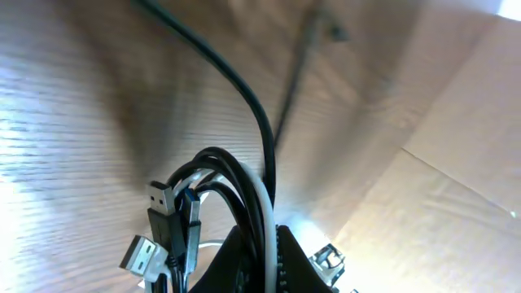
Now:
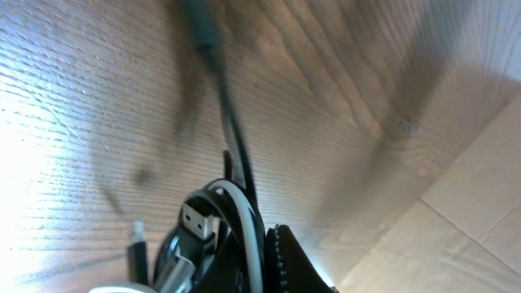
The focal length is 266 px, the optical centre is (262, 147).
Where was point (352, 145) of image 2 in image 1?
[329, 119]
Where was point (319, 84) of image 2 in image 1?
[283, 65]
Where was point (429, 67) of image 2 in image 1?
[404, 19]
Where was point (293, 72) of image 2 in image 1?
[248, 58]
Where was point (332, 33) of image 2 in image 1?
[289, 2]
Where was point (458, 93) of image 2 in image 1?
[434, 40]
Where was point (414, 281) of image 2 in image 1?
[403, 226]
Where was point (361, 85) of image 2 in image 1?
[331, 55]
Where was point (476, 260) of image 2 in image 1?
[457, 198]
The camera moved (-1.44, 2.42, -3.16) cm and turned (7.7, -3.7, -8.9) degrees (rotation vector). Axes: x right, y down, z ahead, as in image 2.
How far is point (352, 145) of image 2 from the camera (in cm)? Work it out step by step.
Same point in image 1: (329, 119)
Lens distortion: small
Without the rotation = (329, 119) rotated by (-7.7, 3.7, 8.9) degrees = (348, 167)
Shift in y = 167 − 145 = 22 px
Pixels from centre = 167 − 147 = 20 px
Depth = (focal length × move down − pixels from centre × move ahead) / shift = (266 × 2.42 − 20 × (-3.16)) / 22 = (643.72 − (-63.2)) / 22 = 706.92 / 22 = 32.1 cm
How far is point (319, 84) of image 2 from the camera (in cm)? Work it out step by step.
Same point in image 1: (283, 65)
Lens distortion: small
Without the rotation = (283, 65) rotated by (-7.7, 3.7, 8.9) degrees = (309, 108)
Shift in y = 108 − 84 = 24 px
Pixels from centre = 108 − 147 = -39 px
Depth = (focal length × move down − pixels from centre × move ahead) / shift = (266 × 2.42 − (-39) × (-3.16)) / 24 = (643.72 − 123.24) / 24 = 520.48 / 24 = 21.7 cm
